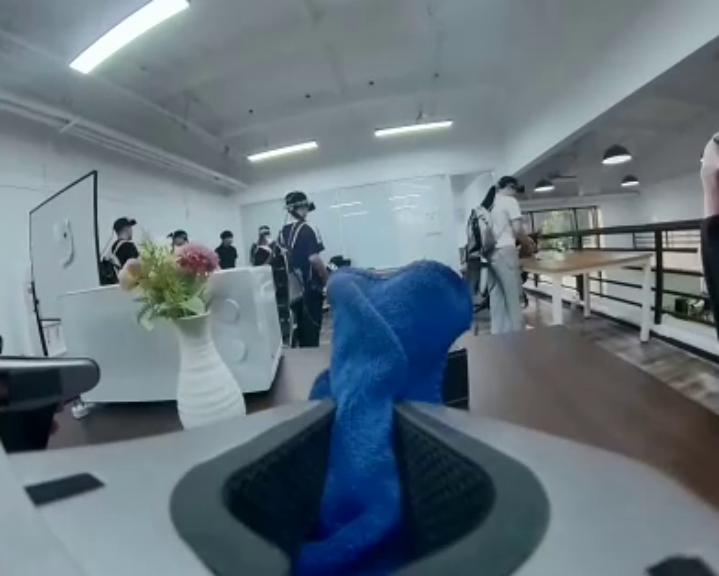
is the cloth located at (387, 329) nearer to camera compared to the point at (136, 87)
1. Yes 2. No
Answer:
1
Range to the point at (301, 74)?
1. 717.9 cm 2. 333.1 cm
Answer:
2
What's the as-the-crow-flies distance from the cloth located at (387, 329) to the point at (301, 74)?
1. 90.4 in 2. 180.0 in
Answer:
2
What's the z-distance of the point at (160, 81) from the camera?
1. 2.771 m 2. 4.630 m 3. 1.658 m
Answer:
1
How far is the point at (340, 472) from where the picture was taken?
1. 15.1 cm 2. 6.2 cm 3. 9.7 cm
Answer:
3
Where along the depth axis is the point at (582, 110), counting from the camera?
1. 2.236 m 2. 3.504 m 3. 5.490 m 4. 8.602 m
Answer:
1
